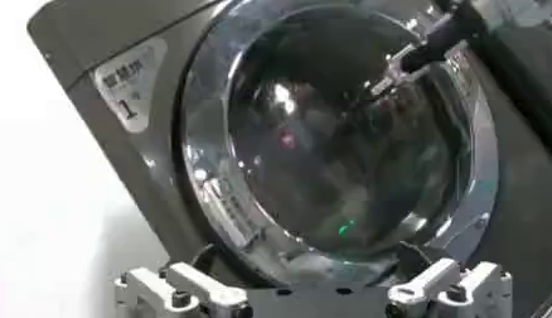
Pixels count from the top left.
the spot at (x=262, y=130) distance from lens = 71.3 cm
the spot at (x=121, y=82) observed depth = 64.3 cm
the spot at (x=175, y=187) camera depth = 61.9 cm
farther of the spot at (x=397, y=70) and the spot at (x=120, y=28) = the spot at (x=120, y=28)
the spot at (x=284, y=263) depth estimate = 59.4 cm
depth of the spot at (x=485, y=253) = 67.6 cm
